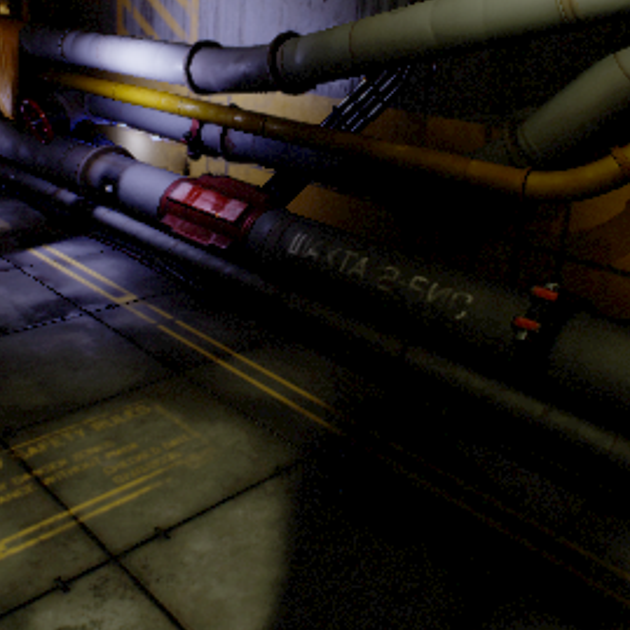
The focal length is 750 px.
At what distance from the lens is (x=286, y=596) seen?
163 inches

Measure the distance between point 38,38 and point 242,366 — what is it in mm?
6848

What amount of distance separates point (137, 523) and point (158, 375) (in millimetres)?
1774

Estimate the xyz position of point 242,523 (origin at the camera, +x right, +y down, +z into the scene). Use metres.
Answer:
(-0.43, 1.17, 4.62)

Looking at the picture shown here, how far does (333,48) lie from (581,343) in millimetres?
3286

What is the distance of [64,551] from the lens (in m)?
4.30

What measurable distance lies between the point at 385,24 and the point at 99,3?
697 cm

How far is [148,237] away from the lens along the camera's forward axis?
28.1 feet

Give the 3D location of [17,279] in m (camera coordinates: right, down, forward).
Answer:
(-3.11, -0.42, 7.81)

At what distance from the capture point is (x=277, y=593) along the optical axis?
163 inches

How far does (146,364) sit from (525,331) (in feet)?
9.99

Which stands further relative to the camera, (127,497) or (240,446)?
(240,446)

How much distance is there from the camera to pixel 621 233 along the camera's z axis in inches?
252

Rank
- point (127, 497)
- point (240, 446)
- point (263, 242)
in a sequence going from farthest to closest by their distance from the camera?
1. point (263, 242)
2. point (240, 446)
3. point (127, 497)

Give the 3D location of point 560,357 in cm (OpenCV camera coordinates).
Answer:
(182, 27, 570)

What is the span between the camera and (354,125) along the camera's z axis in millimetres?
8132

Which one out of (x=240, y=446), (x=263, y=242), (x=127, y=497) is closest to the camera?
(x=127, y=497)

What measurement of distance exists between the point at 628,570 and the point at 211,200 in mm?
5577

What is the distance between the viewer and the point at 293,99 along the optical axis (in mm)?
8727

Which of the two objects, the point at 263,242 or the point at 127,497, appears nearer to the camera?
the point at 127,497

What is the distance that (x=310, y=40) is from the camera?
6753 mm

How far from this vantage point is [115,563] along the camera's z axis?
4253 millimetres
